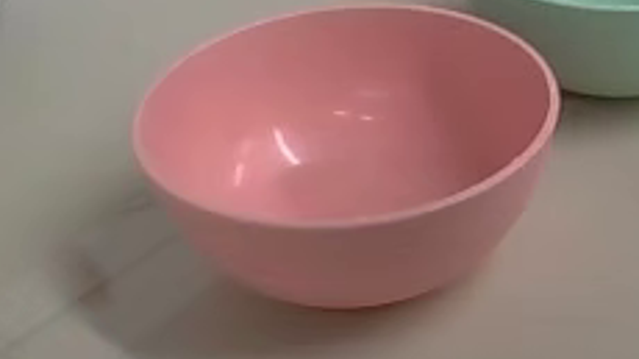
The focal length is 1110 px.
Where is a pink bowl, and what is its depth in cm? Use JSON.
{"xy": [343, 154], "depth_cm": 40.5}
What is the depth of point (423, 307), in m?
0.349
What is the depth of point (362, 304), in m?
0.333
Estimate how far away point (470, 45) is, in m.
0.382
